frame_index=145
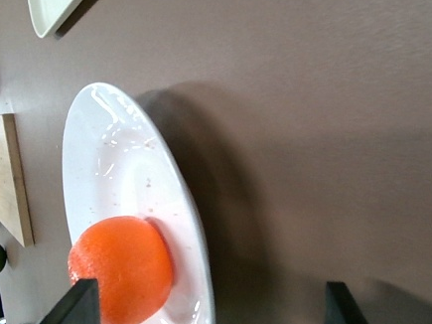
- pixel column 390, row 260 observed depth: 142 mm
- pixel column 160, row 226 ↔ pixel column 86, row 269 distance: 55 mm
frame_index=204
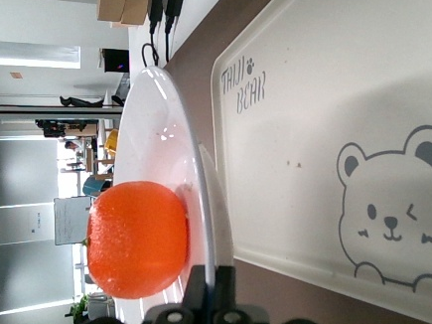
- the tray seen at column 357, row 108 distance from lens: 276 mm
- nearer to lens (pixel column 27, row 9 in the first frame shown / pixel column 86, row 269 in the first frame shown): Pixel column 86, row 269 in the first frame shown
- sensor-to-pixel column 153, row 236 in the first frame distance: 266 mm
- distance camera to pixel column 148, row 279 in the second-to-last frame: 250 mm
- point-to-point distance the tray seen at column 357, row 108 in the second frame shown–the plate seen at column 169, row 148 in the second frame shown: 139 mm
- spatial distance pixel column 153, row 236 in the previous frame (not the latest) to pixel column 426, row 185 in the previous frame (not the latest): 185 mm
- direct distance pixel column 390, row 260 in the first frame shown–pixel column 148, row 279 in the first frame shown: 158 mm
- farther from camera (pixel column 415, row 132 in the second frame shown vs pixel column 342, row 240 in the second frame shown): Pixel column 342, row 240 in the second frame shown
